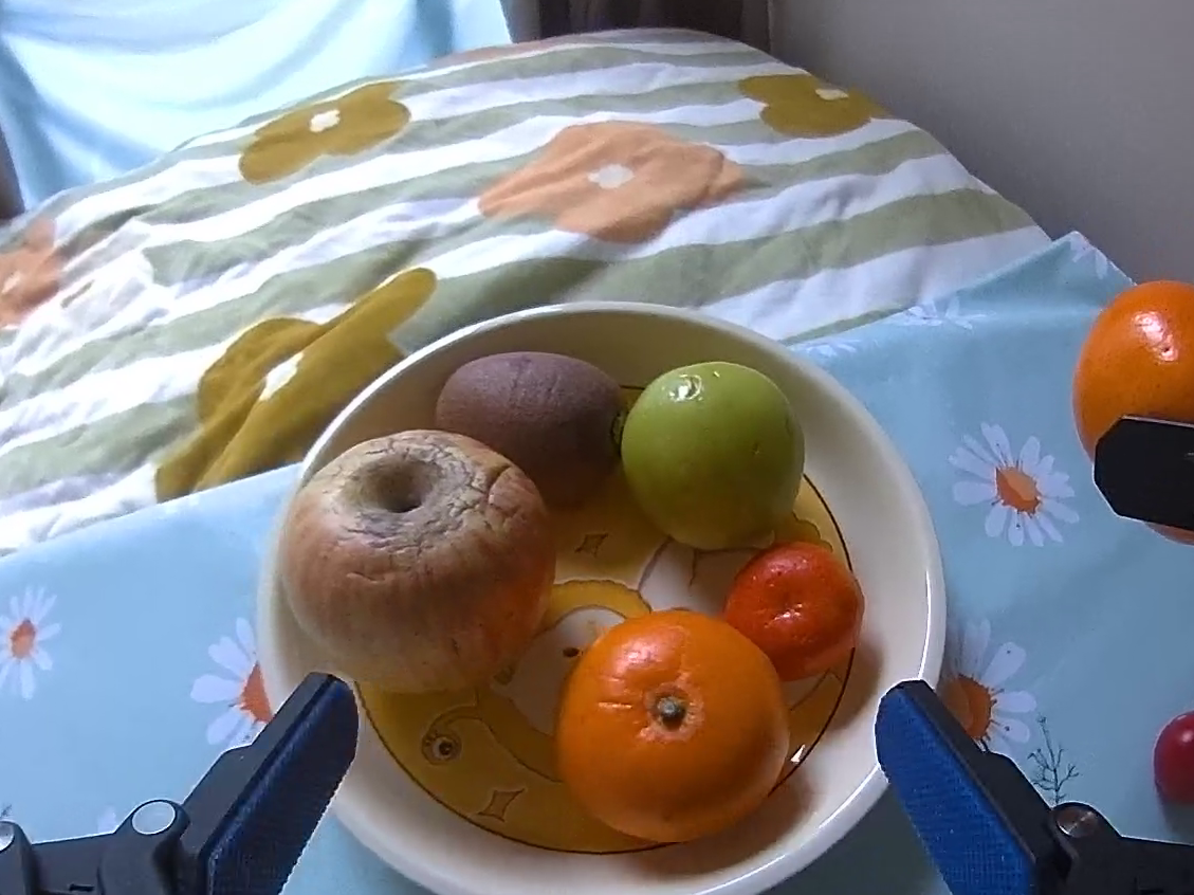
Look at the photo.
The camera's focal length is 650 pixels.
Is the width of the green fruit near x=715, y=451 shorter than 100 mm? Write 1 for yes and 0 for no.
1
In the camera image, is the green fruit near x=715, y=451 up or down from the big orange near x=674, y=713?
up
